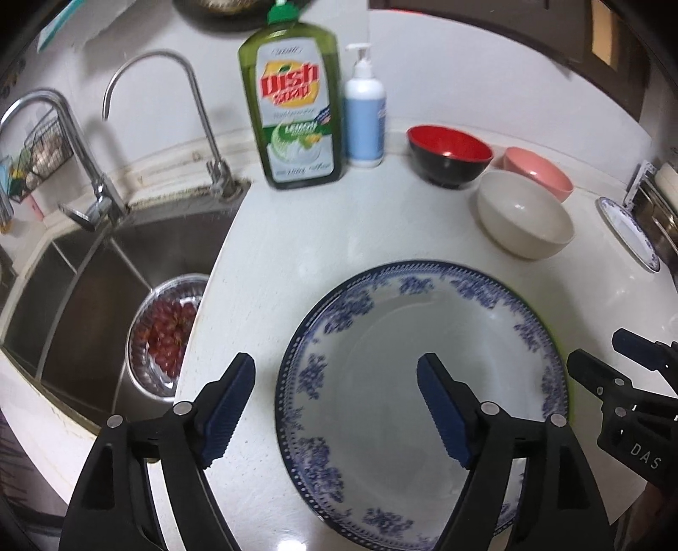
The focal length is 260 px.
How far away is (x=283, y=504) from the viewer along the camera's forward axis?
0.12 meters

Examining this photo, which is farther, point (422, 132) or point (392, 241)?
point (422, 132)

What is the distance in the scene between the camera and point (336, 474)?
0.11 metres

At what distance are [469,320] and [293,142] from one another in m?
0.25

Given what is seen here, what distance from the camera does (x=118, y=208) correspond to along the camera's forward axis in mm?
339

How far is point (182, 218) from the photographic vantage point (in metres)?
0.33

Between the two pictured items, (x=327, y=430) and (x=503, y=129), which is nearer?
(x=327, y=430)

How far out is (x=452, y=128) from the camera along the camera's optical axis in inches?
11.42

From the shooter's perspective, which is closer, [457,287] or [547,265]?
[457,287]

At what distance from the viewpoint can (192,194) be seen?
0.35 metres

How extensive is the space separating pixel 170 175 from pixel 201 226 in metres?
0.15

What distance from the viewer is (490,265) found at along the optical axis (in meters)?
0.22

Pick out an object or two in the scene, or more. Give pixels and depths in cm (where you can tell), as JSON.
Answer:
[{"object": "beige bowl", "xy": [526, 214], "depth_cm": 24.6}, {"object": "large blue-and-white plate", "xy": [407, 352], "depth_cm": 16.8}, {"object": "white pump bottle", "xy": [365, 115], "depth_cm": 26.2}, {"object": "pink bowl", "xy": [538, 172], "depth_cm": 29.0}, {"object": "steel sink", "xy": [85, 280]}, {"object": "small blue-and-white plate", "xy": [629, 233]}]

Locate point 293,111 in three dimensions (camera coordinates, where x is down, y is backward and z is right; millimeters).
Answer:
(-182, -220, -43)

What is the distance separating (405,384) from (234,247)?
20.5 cm

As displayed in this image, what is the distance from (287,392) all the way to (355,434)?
4.6 cm

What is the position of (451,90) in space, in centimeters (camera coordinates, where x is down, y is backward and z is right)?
(-28.7, -26.6, 16.7)

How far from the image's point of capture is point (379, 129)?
28.1 centimetres
